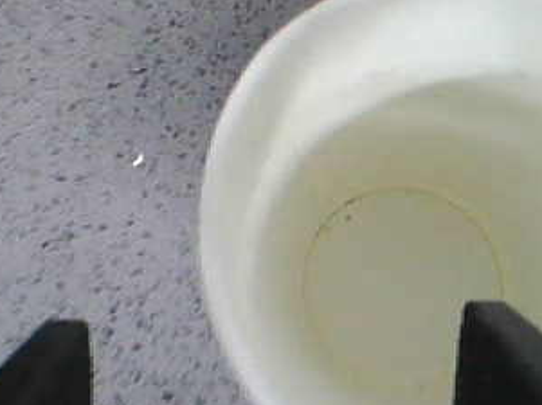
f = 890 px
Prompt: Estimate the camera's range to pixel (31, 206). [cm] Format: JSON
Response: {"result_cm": 28.1}

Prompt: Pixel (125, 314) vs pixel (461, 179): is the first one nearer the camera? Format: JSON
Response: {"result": false}

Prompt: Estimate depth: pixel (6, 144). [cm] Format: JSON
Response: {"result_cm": 28.5}

